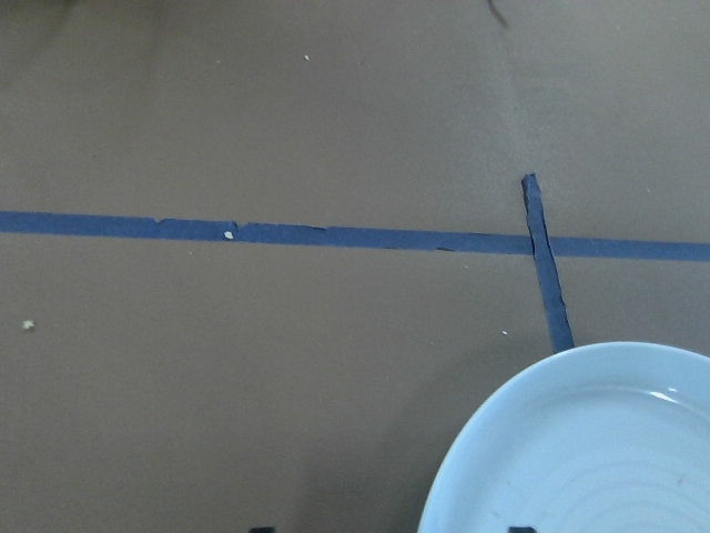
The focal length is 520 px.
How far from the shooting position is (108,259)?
0.670ft

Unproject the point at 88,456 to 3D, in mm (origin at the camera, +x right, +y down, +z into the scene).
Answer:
(-90, 63, 172)

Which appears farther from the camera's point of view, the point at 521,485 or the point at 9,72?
the point at 9,72

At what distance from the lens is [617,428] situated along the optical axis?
194 millimetres

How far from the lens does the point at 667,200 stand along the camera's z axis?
26.3 centimetres

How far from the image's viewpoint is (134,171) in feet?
0.733

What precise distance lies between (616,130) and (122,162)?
9.88 inches

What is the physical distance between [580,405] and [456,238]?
0.086 m

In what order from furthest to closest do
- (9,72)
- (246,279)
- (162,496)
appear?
1. (9,72)
2. (246,279)
3. (162,496)

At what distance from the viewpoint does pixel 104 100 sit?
0.238 metres

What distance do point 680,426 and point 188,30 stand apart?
287 millimetres

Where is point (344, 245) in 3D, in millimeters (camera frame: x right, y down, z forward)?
(-5, -10, 223)

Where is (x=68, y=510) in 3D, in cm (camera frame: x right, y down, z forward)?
(-9.2, 7.7, 16.5)

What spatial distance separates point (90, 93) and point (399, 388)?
19.3cm

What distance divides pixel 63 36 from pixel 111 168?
85 millimetres

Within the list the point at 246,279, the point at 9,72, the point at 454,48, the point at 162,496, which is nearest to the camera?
the point at 162,496

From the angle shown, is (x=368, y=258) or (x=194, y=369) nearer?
(x=194, y=369)

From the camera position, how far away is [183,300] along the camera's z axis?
201 millimetres

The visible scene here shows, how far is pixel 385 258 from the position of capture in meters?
0.223

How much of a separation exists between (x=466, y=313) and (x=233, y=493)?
0.113 metres

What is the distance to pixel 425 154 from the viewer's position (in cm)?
25.2

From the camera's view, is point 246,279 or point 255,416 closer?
point 255,416

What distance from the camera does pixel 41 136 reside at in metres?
0.225
